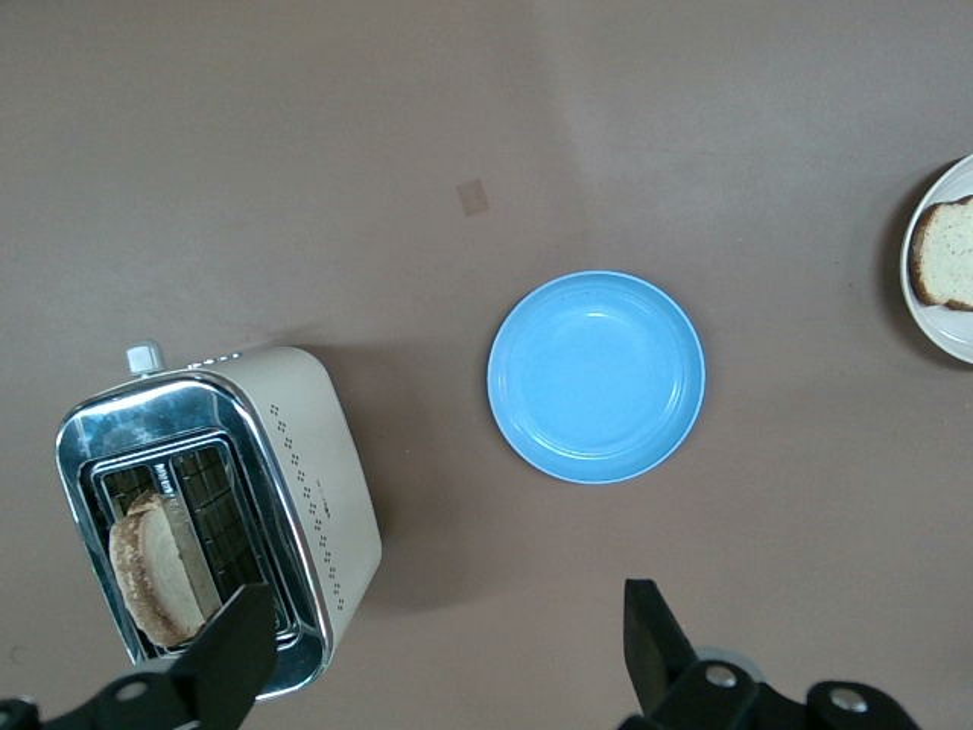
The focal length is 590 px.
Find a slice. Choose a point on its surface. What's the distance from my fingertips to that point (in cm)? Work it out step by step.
Where the fingertips would meet: at (454, 594), depth: about 16.4 cm
Slice: at (940, 247), depth: about 51.9 cm
Forward = object depth - fingertip depth = 51.9 - 16.4 = 35.5 cm
Right of the fingertips: about 41.0 cm
Down from the fingertips: about -17.3 cm
Total distance = sqrt(forward^2 + right^2 + down^2) = sqrt(35.5^2 + 41.0^2 + (-17.3)^2) = 56.9 cm
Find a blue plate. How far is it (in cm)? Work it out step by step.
Location: (596, 371)
Edge pixels: (488, 377), (704, 377)
Size in pixels = 704 - 488 = 216 px
True size: about 20.0 cm
Depth = focal length * true size / size in pixels = 590 * 20.0 / 216 = 54.6 cm
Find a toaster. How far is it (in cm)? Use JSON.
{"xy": [240, 437], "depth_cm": 39.9}
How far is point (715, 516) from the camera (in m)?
0.581
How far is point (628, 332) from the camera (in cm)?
55.0
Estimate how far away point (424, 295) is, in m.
0.563
